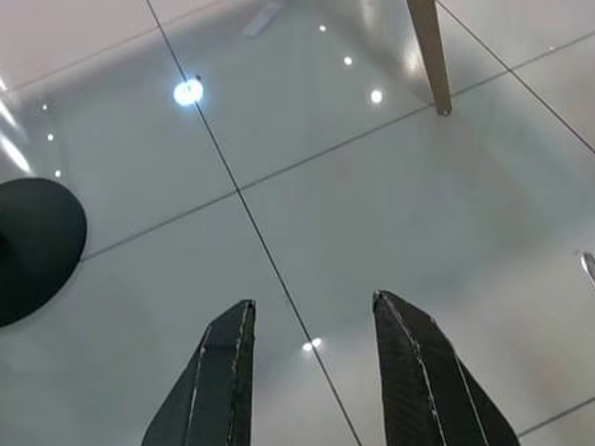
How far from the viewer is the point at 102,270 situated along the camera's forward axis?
0.910 metres

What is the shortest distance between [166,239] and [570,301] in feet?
2.075

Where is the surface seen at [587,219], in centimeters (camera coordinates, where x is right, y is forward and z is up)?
(43.8, 84.1, 0.5)

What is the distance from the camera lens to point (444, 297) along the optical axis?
0.811 metres

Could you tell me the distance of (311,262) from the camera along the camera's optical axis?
86.4 cm

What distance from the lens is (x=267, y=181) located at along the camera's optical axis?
95.9 centimetres

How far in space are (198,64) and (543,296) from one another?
0.803 metres

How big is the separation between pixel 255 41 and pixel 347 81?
24.1 cm

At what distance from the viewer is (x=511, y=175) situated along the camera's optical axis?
0.897 meters

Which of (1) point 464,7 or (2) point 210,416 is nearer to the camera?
(2) point 210,416

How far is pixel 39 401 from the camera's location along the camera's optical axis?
811 millimetres

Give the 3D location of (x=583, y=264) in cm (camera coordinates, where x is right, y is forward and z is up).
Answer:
(41.4, 80.2, -6.1)

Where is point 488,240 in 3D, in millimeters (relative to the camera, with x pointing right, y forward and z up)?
(292, 848, -28)

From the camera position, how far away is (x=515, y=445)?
72 millimetres

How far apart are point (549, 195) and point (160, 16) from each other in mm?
926

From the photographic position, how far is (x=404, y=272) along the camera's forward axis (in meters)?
0.837

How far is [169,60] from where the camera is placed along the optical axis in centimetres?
117.6

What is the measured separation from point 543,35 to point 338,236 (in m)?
0.569

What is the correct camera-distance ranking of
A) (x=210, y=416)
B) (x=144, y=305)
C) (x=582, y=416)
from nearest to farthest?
1. (x=210, y=416)
2. (x=582, y=416)
3. (x=144, y=305)

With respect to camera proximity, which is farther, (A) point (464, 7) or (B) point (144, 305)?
(A) point (464, 7)

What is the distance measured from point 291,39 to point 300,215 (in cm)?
44.5

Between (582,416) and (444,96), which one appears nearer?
(582,416)

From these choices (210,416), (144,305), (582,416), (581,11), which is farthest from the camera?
(581,11)
